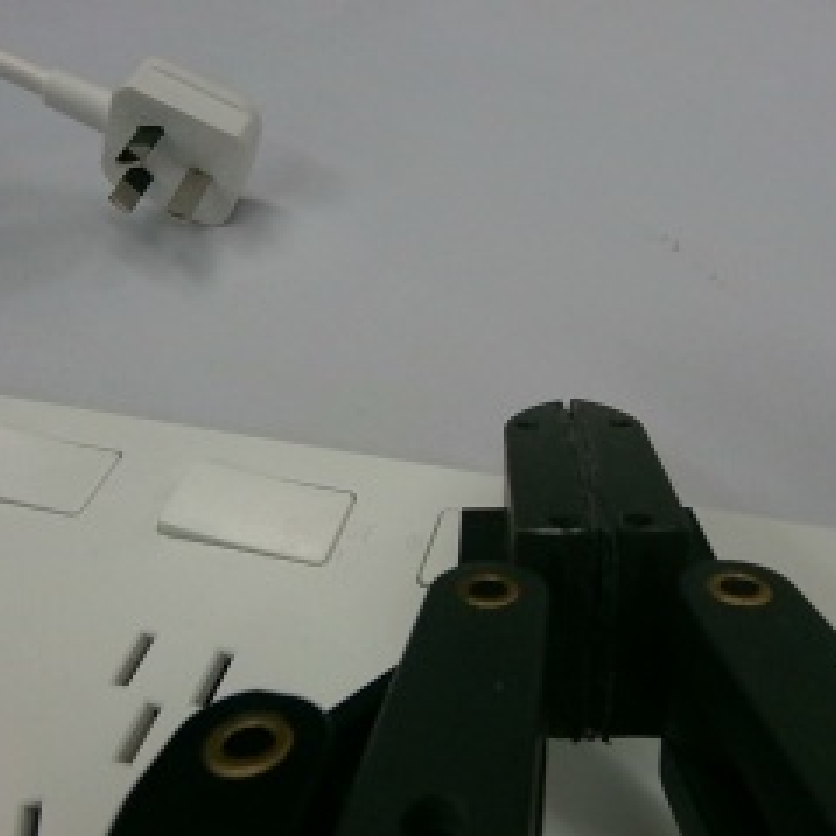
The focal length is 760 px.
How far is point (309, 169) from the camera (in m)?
0.24
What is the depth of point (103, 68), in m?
0.30
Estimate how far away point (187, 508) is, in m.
0.12
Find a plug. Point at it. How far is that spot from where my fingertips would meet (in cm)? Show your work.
Where the fingertips would meet: at (562, 463), depth ~ 11.2 cm
Plug: at (180, 131), depth ~ 19.8 cm
Forward = object depth - fingertip depth = 19.8 - 11.2 = 8.6 cm
Right of the fingertips ~ -9.3 cm
Down from the fingertips ~ -8.2 cm
Distance = sqrt(forward**2 + right**2 + down**2) = sqrt(8.6**2 + (-9.3)**2 + (-8.2)**2) = 15.1 cm
